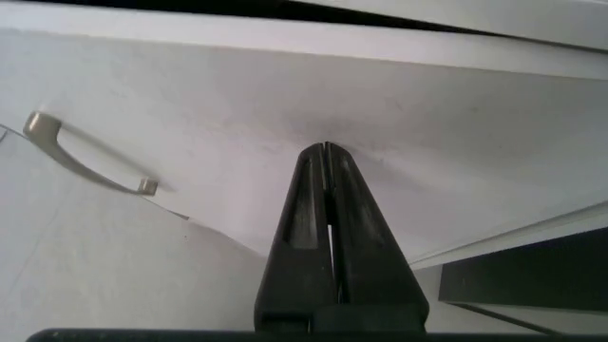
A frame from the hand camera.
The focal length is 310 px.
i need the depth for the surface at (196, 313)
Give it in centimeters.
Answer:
89.3 cm.
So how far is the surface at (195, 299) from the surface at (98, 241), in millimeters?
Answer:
372 mm.
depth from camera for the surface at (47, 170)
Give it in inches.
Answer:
42.3 in.
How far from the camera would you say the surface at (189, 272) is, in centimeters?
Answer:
92.9 cm.
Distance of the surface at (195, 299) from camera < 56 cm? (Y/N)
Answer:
N.
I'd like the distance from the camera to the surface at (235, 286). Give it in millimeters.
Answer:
906 mm.
